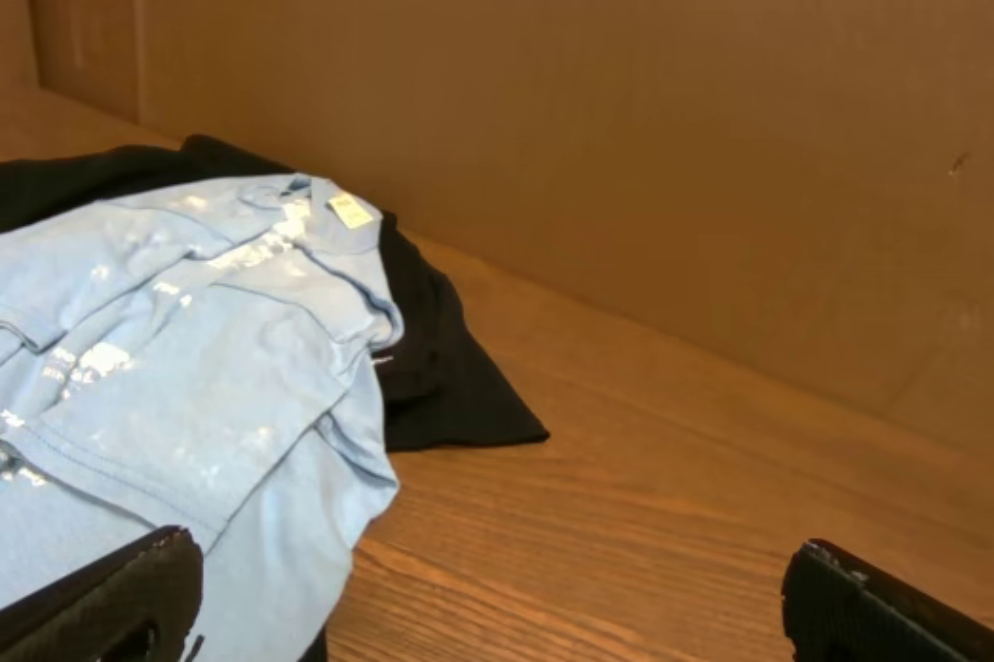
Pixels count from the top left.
1. How far is the cloth seen at (173, 406) from me, looking through this camera (inches)? Reply in plain English.
From the viewpoint of this photo, the cloth seen at (173, 406) is 11.2 in away.
2. What's the lateral misalignment of the cloth seen at (173, 406) relative to the jaws (inches)? Reply in plain English.
Laterally, the cloth seen at (173, 406) lies away from the gripper tips by 5.9 in to the left.
